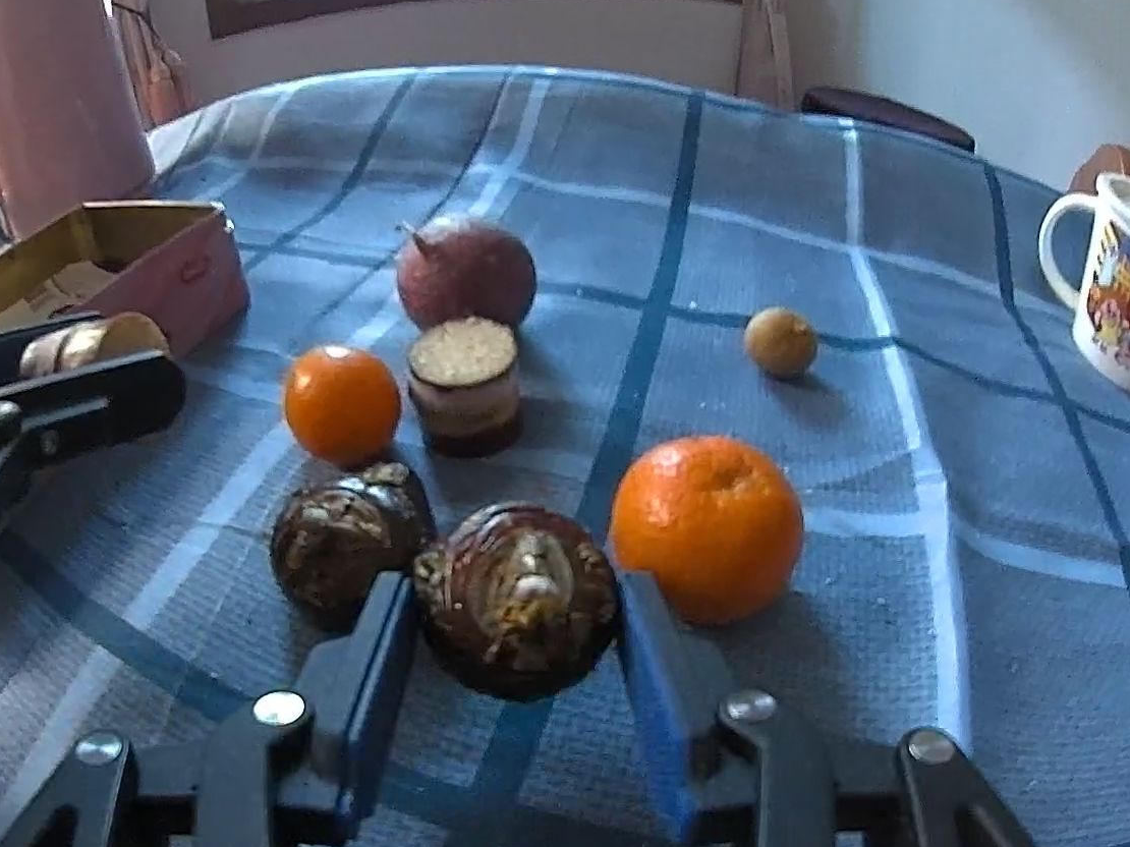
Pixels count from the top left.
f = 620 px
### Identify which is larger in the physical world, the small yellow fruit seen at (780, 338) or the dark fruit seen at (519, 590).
dark fruit

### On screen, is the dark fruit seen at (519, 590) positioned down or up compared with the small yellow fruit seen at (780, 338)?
down

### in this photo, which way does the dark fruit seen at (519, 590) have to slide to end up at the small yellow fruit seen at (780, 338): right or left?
right

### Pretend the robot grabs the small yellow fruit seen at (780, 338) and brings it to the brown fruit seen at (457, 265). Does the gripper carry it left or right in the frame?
left

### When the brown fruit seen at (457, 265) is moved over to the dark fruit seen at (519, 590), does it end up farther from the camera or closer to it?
closer

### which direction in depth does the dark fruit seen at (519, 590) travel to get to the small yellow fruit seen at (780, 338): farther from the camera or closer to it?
farther

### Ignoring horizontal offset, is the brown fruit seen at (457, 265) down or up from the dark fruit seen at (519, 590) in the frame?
up

